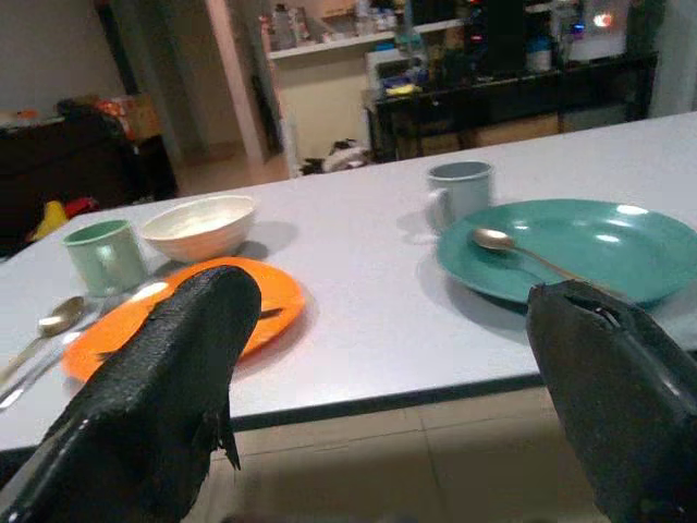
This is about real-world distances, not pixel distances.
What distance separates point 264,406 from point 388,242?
287mm

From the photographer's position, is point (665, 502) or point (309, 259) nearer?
point (665, 502)

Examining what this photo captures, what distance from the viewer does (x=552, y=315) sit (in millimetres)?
89

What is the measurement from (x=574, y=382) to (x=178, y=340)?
2.72 inches

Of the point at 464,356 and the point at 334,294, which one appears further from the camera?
the point at 334,294

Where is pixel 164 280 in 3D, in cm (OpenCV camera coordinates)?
(-22.2, 2.1, 52.9)

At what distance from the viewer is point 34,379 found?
1.332 ft

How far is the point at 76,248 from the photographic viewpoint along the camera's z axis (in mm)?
510

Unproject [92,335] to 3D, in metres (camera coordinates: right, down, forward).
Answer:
(-0.257, 0.072, 0.439)

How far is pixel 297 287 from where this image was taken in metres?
0.466

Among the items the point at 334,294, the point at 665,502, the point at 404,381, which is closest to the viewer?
the point at 665,502

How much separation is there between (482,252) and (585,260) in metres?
0.097

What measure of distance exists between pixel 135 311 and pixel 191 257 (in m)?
0.099

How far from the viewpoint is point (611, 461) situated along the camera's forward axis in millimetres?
71

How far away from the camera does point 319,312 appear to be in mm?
435

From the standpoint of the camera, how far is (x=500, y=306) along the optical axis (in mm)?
393

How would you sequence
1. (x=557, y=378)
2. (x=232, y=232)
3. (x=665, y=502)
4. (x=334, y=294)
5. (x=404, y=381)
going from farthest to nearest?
(x=232, y=232)
(x=334, y=294)
(x=404, y=381)
(x=557, y=378)
(x=665, y=502)

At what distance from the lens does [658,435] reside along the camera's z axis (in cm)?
6.0

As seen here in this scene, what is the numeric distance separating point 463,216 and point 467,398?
25.3cm

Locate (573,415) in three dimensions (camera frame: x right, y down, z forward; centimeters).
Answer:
(4.1, 2.8, 8.2)

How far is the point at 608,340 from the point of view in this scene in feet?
0.234

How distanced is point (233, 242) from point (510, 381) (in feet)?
1.237
